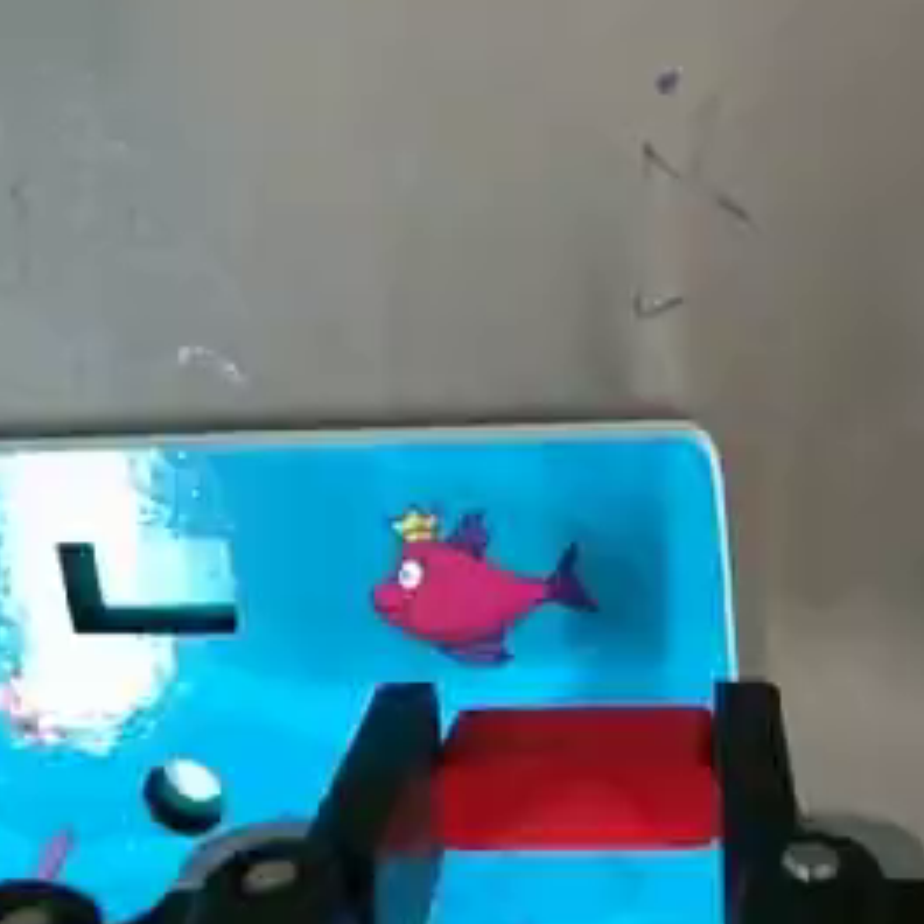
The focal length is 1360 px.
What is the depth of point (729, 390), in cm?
17.7
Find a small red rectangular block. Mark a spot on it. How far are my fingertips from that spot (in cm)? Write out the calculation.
Where the fingertips would meet: pixel (584, 743), depth ≈ 15.6 cm
Small red rectangular block: pixel (533, 778), depth ≈ 15.0 cm
Forward = object depth - fingertip depth = 15.0 - 15.6 = -0.6 cm
Right of the fingertips ≈ -0.5 cm
Down from the fingertips ≈ 0.2 cm
Distance = √(forward² + right² + down²) = √((-0.6)² + (-0.5)² + 0.2²) = 0.8 cm
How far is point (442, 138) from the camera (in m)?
0.174
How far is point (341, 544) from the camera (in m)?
0.183
